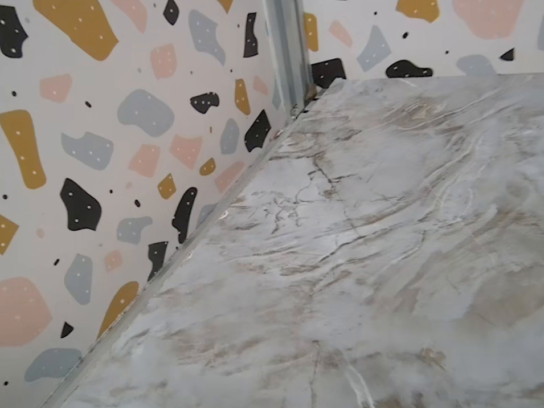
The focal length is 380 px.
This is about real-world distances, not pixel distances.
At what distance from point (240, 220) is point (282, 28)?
260mm

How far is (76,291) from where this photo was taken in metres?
0.297

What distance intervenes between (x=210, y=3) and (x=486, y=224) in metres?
0.311

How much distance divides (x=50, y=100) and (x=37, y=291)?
131 mm

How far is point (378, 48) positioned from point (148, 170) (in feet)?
0.966

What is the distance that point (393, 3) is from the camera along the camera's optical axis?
446mm

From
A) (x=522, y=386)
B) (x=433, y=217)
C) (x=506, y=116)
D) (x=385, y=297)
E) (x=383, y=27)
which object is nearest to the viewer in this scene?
(x=522, y=386)

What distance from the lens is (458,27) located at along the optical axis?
1.414ft

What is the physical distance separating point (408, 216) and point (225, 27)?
268 mm

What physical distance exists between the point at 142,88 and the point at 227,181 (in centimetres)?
14.5

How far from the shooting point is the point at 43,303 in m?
0.273

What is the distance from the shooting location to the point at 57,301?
283 millimetres

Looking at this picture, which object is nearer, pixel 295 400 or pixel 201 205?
pixel 295 400

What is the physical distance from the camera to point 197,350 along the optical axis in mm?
230

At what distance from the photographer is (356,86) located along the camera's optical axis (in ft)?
1.549

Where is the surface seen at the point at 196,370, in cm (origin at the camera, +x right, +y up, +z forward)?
(-4.6, -9.5, 21.8)

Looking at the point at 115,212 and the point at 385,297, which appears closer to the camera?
the point at 385,297

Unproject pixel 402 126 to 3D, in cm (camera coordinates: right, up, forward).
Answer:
(11.9, 6.3, 38.3)

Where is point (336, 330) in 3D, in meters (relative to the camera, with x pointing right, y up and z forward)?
(0.037, -0.071, 0.223)

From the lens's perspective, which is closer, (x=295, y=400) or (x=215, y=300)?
(x=295, y=400)

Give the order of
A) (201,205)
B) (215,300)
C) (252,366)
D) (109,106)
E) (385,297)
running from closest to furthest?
(252,366), (385,297), (215,300), (109,106), (201,205)

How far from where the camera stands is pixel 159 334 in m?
0.246

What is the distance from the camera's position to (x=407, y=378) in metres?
0.193
